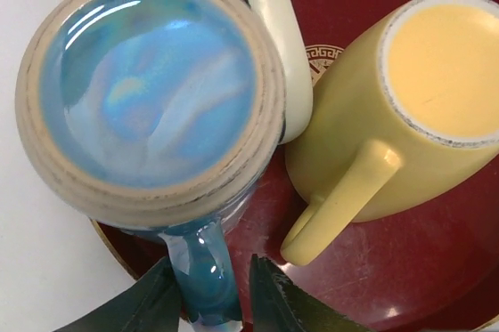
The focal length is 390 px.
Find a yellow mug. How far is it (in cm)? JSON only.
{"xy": [429, 91], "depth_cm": 12.6}
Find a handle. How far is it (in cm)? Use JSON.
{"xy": [331, 211], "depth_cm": 15.6}
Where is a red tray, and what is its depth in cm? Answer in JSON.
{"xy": [433, 267], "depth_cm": 22.0}
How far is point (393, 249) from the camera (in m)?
0.22
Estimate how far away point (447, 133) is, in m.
0.12
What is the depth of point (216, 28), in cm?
11.4
